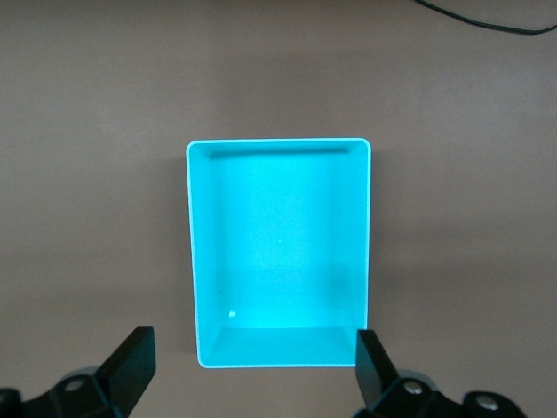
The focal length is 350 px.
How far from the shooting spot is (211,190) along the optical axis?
0.535 metres

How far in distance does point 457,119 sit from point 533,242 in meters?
0.235

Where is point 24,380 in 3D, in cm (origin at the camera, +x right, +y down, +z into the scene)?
(-43.6, 29.4, 58.8)

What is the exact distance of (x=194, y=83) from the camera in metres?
0.526

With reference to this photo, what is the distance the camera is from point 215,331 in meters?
0.528

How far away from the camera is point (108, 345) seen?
579mm

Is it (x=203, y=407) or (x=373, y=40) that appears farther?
(x=203, y=407)

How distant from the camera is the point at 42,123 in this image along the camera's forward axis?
0.538 m

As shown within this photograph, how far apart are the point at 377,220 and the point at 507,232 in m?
0.211

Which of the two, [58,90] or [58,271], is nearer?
[58,90]

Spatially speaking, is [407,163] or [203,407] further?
[203,407]

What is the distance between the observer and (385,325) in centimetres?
56.5

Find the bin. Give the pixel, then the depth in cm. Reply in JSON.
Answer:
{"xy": [279, 144], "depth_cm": 47.0}

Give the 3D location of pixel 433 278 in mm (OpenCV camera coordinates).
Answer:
(253, 114, 554)

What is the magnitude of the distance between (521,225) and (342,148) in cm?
31.8

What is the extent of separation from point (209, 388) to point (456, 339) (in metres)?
0.425

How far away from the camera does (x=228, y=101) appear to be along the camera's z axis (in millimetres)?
528

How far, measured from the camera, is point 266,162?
21.04 inches
